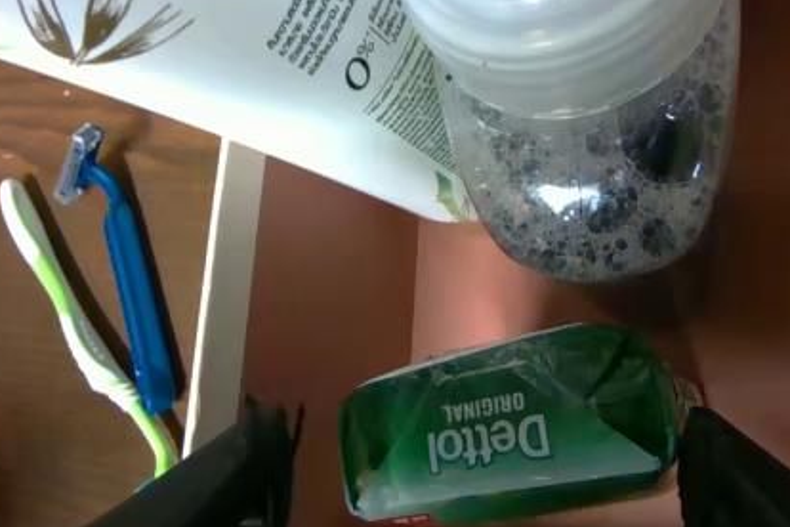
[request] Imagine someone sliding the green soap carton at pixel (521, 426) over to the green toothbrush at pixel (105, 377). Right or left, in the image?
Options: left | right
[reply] left
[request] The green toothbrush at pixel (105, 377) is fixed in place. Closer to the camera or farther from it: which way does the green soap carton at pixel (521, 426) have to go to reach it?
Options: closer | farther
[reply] farther
